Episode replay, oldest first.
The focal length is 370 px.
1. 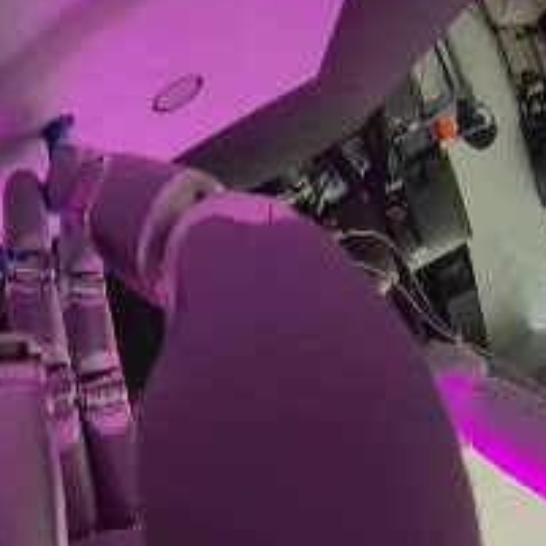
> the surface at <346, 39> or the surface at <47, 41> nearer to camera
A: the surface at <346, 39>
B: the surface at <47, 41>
B: the surface at <47, 41>
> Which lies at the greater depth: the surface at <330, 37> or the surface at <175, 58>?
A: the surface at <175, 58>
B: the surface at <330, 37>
B: the surface at <330, 37>
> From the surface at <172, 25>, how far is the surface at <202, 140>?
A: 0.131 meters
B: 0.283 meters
A: 0.131 meters
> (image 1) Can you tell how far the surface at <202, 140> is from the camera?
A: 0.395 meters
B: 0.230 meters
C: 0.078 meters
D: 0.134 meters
B: 0.230 meters
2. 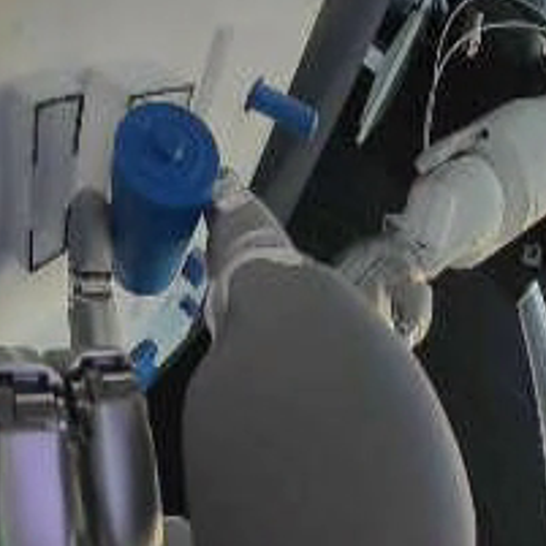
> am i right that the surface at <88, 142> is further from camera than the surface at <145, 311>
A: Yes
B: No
B: No
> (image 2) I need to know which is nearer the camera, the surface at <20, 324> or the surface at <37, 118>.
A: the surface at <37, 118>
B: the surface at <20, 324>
A: the surface at <37, 118>
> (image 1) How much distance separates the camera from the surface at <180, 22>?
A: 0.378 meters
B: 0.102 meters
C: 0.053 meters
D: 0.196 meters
B: 0.102 meters
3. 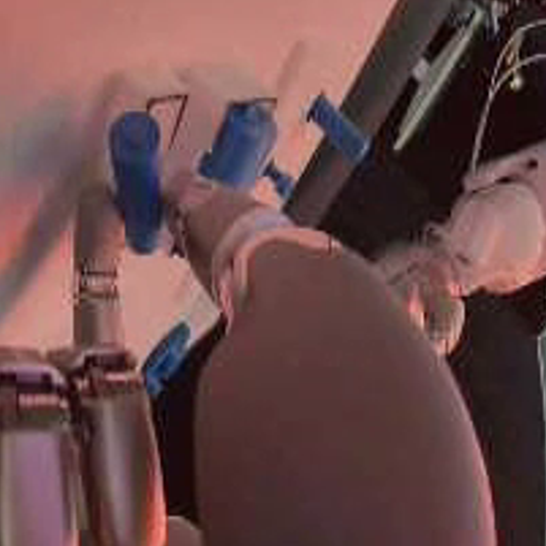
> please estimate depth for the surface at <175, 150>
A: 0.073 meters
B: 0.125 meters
B: 0.125 meters
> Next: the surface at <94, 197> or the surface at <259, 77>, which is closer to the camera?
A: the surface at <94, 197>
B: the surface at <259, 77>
A: the surface at <94, 197>
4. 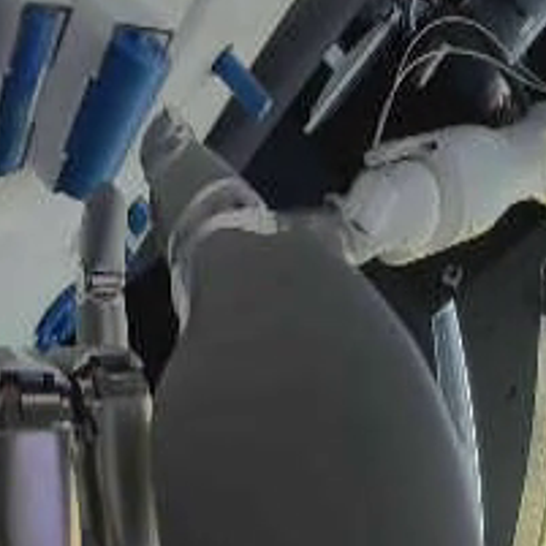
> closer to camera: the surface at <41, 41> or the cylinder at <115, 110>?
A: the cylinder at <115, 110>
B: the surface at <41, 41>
B: the surface at <41, 41>
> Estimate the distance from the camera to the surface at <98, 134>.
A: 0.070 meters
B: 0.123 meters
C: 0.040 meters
B: 0.123 meters
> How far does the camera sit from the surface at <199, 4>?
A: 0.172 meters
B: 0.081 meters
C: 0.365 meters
A: 0.172 meters
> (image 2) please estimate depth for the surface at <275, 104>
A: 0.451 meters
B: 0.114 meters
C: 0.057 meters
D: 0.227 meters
D: 0.227 meters
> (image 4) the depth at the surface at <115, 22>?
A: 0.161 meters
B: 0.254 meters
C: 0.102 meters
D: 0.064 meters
C: 0.102 meters
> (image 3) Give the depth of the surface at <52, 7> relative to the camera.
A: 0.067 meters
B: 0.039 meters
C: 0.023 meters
A: 0.067 meters
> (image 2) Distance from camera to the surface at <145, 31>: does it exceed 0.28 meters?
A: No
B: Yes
A: No
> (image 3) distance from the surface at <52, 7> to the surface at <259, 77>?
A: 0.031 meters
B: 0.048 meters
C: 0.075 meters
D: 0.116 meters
D: 0.116 meters
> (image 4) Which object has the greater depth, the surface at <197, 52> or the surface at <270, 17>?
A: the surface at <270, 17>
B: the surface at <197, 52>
A: the surface at <270, 17>
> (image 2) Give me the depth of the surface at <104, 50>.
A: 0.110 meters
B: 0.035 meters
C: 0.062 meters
A: 0.110 meters
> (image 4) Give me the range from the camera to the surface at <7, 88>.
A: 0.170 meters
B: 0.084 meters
B: 0.084 meters
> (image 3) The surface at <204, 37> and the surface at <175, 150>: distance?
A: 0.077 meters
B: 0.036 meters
B: 0.036 meters
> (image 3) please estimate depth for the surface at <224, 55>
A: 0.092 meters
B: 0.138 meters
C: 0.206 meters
B: 0.138 meters
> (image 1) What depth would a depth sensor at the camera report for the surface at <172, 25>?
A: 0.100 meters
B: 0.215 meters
A: 0.100 meters
